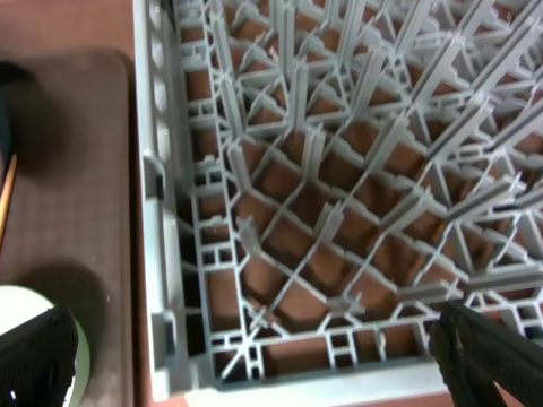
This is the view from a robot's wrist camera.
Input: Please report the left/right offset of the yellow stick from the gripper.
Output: Close to 8.9 inches left.
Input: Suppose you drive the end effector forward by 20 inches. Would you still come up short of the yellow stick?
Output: no
